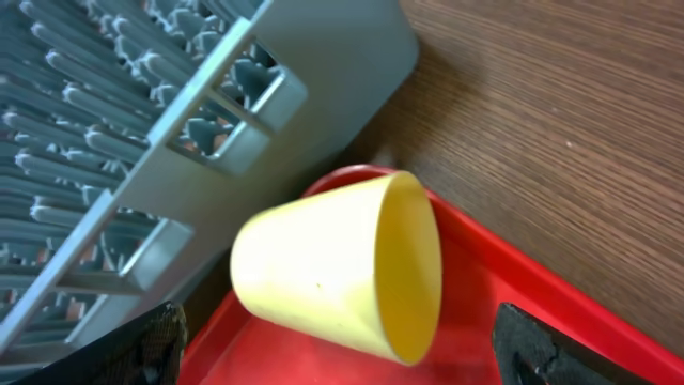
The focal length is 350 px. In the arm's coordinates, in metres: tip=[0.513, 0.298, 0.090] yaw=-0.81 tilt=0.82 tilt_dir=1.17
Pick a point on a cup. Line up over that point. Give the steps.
Cup: pixel (337, 280)
Where the gripper would land: (368, 316)
Offset right in the image ~ -0.011 m
Offset up in the image ~ 0.012 m
Image right, in the arm's axes = (cos(yaw), sin(yaw)) = (cos(-0.81), sin(-0.81)) = (0.689, -0.724)
Image up, in the arm's axes = (-sin(yaw), cos(yaw)) = (0.724, 0.689)
Move = offset right * image right + offset up * image up = -0.011 * (0.689, -0.724) + 0.012 * (0.724, 0.689) = (0.001, 0.016) m
Target = tip + move = (0.513, 0.298) + (0.001, 0.016) = (0.514, 0.314) m
Length of the move = sqrt(0.001**2 + 0.016**2) = 0.016 m
Already lined up (within 0.02 m)? 0.016 < 0.02, so yes
